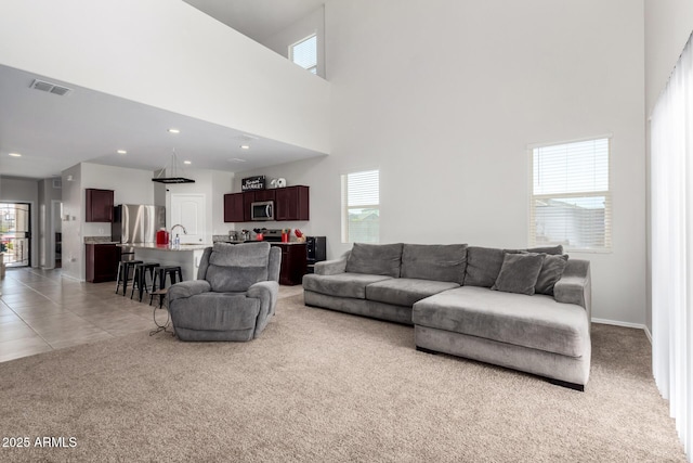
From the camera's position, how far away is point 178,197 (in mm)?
8750

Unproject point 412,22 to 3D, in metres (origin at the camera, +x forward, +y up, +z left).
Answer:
(5.72, 3.45, -1.08)

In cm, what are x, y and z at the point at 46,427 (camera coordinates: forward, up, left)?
(198, -112, 172)

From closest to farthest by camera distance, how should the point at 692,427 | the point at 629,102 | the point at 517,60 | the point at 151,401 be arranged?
the point at 692,427
the point at 151,401
the point at 629,102
the point at 517,60

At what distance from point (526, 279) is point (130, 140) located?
6280 millimetres

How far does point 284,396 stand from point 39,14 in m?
4.16

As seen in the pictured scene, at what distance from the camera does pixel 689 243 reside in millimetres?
1893

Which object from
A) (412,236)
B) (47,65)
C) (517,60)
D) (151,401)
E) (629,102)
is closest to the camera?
(151,401)

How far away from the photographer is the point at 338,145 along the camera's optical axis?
22.2ft

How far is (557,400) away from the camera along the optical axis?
2.28 meters

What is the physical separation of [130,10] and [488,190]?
16.3 ft

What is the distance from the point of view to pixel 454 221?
528 centimetres

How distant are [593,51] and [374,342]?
168 inches

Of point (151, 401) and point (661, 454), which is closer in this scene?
point (661, 454)

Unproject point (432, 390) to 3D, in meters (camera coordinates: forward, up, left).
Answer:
(2.41, -1.11, -0.60)

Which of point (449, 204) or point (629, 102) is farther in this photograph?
point (449, 204)

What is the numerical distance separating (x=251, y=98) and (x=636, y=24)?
16.4ft

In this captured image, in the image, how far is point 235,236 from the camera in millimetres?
8773

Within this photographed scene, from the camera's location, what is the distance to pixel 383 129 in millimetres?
6082

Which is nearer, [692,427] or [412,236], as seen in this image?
[692,427]

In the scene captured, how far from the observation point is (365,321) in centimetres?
419

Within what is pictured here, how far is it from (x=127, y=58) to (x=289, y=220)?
162 inches

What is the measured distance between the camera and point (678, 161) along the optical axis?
211 cm
